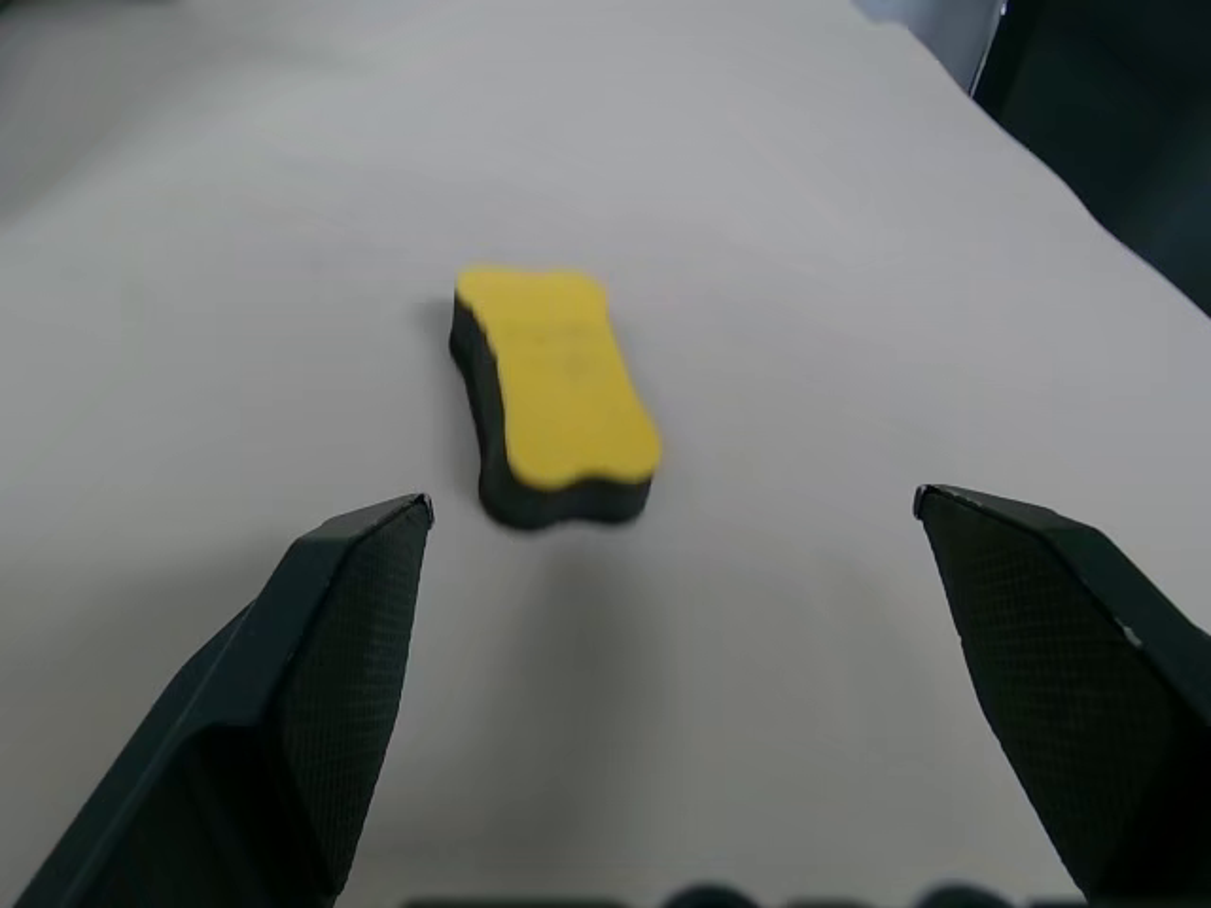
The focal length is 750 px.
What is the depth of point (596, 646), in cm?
14.0
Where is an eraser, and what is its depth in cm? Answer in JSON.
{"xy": [570, 443], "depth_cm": 14.9}
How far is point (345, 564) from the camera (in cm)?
7.3
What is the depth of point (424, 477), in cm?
16.2
